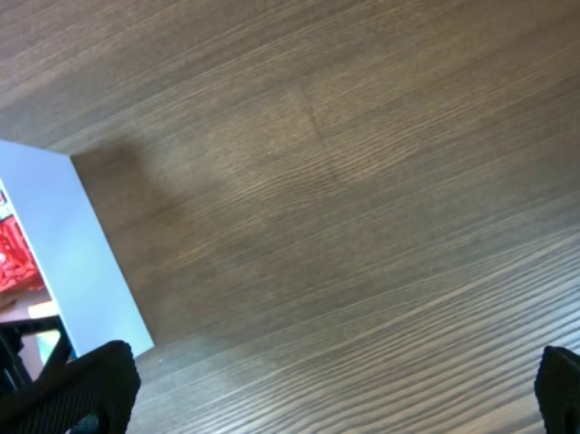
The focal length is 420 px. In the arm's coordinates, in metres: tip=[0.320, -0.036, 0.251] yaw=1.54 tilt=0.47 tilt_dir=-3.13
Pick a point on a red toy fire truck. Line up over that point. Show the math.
Red toy fire truck: pixel (0, 241)
Where the gripper would land: (344, 264)
Gap right in the image ≈ -0.254 m
Gap up in the image ≈ 0.021 m
Image right, in the arm's axes = (cos(yaw), sin(yaw)) = (cos(1.54), sin(1.54)) = (0.031, 1.000)
Image up, in the arm's axes = (-sin(yaw), cos(yaw)) = (-1.000, 0.031)
Move = gap right × image right + gap up × image up = -0.254 × (0.031, 1.000) + 0.021 × (-1.000, 0.031) = (-0.029, -0.253) m
Target = tip + move = (0.320, -0.036) + (-0.029, -0.253) = (0.291, -0.289) m
Distance to move = √((-0.029)² + (-0.253)²) = 0.255 m
Lined up before moving (within 0.02 m)? 0.255 ≥ 0.02, so no
